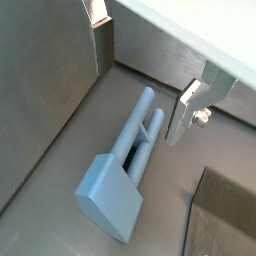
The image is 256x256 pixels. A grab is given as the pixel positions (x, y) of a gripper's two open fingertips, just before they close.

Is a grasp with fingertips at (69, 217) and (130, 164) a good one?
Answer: No

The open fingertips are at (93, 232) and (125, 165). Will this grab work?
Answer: Yes

